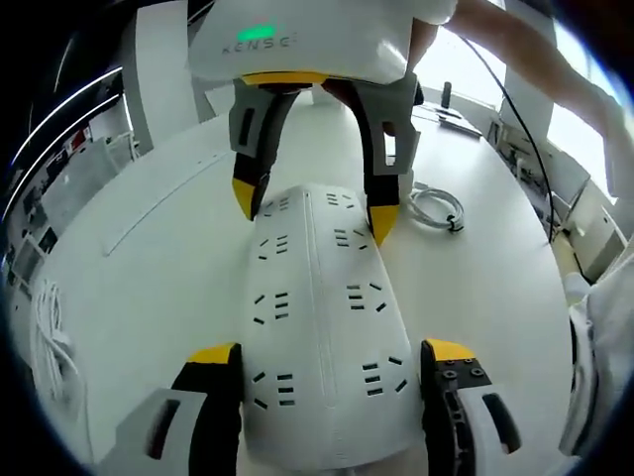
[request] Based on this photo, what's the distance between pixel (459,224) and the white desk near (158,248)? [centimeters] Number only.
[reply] 33.3
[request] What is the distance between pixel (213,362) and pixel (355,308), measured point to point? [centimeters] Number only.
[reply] 7.6
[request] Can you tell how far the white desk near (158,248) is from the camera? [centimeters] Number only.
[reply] 18.4
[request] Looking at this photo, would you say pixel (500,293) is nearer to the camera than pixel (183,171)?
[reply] Yes.
